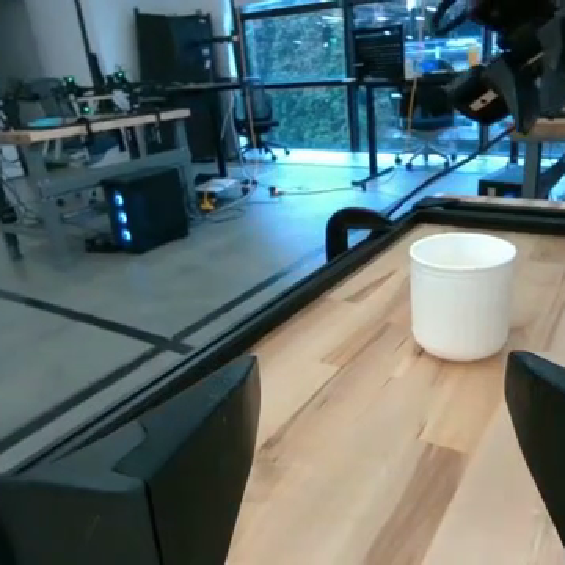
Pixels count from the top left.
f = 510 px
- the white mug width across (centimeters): 8.2
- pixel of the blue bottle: Not in view.
